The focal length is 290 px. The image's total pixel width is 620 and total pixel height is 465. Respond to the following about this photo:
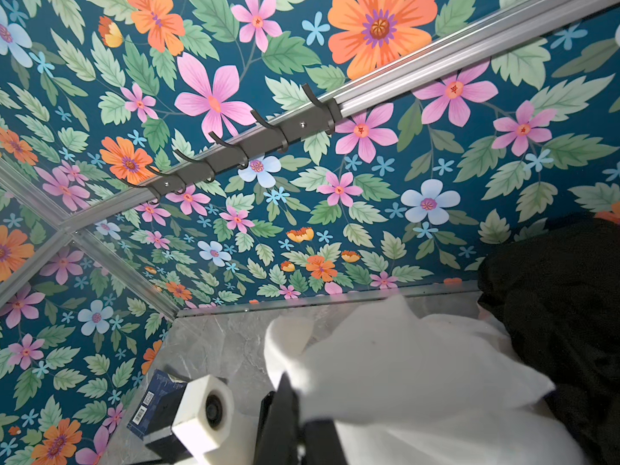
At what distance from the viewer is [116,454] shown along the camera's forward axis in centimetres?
67.1

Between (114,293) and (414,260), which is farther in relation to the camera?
(114,293)

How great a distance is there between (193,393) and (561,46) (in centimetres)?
46.3

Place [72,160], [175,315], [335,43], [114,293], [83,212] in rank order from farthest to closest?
[175,315]
[114,293]
[83,212]
[72,160]
[335,43]

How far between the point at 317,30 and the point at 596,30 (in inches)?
11.28

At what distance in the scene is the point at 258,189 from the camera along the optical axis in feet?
1.77

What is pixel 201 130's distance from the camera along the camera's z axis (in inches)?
18.48

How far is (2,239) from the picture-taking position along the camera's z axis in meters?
0.64

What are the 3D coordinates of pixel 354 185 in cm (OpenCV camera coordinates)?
(7.6, -7.6, 49.3)

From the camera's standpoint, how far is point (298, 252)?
2.101 feet

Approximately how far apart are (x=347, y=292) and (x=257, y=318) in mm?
244

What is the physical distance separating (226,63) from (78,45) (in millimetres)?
232

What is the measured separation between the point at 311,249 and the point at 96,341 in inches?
26.12

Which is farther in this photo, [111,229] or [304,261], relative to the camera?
[111,229]

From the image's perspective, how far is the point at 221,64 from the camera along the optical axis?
0.39m

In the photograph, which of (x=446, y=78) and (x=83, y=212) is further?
(x=83, y=212)

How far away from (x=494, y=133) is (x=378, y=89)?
0.17m

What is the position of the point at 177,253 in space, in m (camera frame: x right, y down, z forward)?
(-0.351, 0.051, 0.748)

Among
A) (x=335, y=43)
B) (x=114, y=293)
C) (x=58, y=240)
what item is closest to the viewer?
(x=335, y=43)

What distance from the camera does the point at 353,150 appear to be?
1.466ft

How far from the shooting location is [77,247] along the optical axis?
766 mm

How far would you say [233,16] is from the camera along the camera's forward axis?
342mm

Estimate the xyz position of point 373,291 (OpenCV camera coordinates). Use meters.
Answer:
(0.141, 0.123, 0.655)
